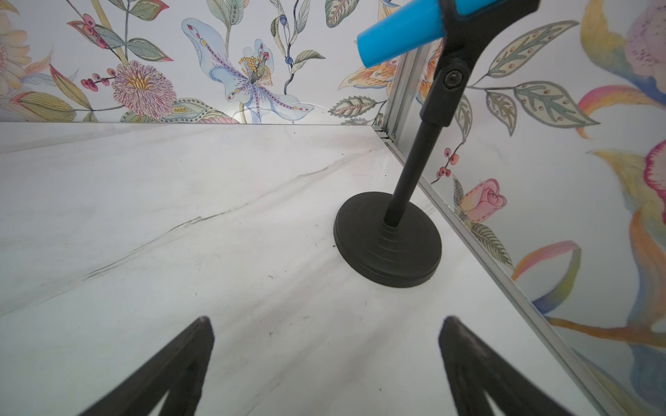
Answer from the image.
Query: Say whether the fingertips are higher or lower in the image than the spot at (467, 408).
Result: higher
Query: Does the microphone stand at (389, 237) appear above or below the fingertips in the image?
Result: above
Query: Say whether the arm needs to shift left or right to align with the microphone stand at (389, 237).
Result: right
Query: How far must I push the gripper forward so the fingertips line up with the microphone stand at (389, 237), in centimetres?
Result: 13.4
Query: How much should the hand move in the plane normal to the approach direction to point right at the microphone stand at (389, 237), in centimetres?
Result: 6.4 right, 5.0 down
